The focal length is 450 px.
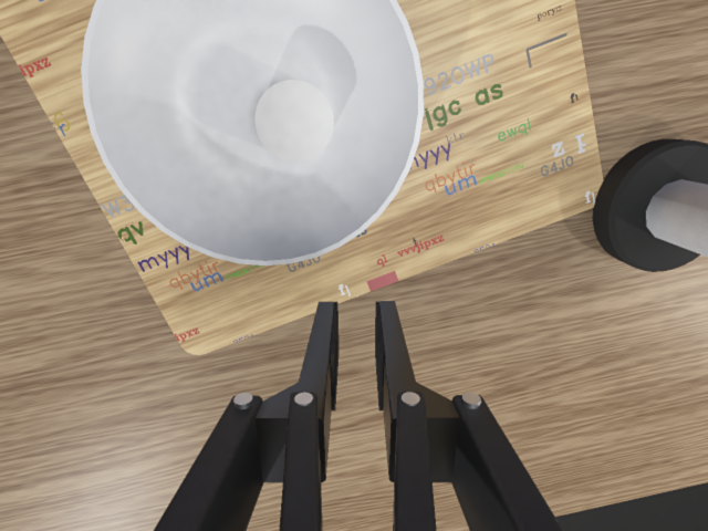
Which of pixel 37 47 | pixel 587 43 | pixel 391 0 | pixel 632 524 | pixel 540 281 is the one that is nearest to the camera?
pixel 391 0

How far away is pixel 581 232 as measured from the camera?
319 mm

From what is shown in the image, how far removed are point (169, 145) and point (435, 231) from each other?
0.581ft

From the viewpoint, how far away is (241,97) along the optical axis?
263 millimetres

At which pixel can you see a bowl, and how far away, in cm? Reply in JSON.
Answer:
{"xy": [205, 97], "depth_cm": 26.1}

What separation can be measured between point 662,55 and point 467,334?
223 millimetres

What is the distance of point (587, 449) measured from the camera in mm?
387

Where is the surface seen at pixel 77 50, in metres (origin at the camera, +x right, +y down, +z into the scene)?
(-0.155, -0.121, 0.250)

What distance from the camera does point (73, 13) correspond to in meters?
0.24

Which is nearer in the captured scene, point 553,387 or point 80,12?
point 80,12

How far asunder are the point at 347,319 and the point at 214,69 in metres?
0.18

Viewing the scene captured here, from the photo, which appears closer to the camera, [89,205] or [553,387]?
[89,205]

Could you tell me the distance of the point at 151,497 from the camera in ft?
1.17

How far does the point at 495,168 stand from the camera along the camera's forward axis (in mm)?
296

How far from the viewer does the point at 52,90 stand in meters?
0.26

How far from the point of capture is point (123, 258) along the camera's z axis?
29.2 cm

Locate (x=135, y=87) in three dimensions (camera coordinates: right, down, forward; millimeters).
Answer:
(-120, -98, 245)

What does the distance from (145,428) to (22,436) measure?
0.285 feet
